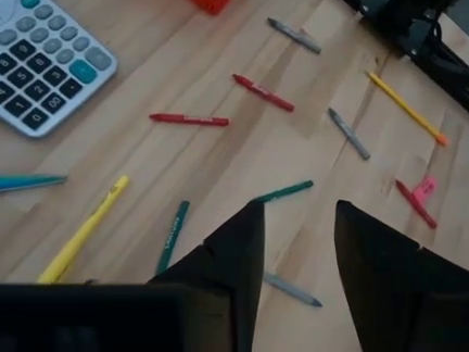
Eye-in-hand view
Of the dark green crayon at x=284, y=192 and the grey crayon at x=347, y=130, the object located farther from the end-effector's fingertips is the grey crayon.
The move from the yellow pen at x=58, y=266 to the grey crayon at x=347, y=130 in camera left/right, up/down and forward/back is 284mm to the right, 129mm up and 192mm forward.
